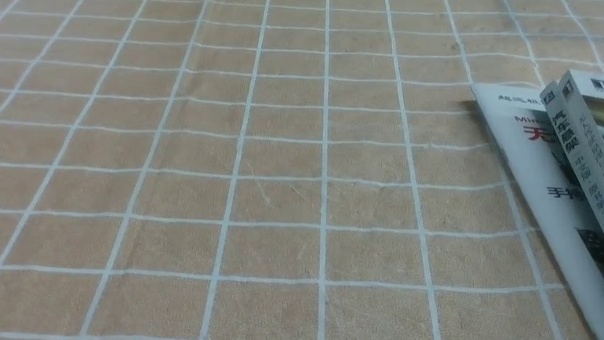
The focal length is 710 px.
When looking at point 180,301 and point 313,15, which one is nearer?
point 180,301

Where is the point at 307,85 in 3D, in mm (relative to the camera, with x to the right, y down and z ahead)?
(3, -56, 482)

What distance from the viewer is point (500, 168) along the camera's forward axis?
1.302 feet

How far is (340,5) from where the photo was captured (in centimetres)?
59.3

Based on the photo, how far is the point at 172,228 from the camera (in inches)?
14.08

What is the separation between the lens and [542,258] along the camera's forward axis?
0.33 meters

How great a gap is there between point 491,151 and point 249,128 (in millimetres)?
145

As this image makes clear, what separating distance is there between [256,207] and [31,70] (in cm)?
23.0

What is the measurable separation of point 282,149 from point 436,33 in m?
0.19

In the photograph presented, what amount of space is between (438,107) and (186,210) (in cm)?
17.9

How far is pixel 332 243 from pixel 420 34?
9.91 inches

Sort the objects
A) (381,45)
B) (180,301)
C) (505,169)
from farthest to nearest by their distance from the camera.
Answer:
(381,45)
(505,169)
(180,301)

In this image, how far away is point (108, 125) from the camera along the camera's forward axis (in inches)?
17.45

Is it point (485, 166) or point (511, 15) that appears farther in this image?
point (511, 15)

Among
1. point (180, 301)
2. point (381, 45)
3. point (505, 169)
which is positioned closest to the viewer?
point (180, 301)

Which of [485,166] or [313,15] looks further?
[313,15]

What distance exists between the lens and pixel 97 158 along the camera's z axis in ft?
1.35

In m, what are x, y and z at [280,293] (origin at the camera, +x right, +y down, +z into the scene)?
(-0.010, 0.056, 0.318)

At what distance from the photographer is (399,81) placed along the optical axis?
0.48 m

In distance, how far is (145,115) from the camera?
45.2cm

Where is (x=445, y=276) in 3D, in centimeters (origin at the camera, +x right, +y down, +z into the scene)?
(6.7, 4.9, 32.5)

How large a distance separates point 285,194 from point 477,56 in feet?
0.68

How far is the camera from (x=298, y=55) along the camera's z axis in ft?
1.71
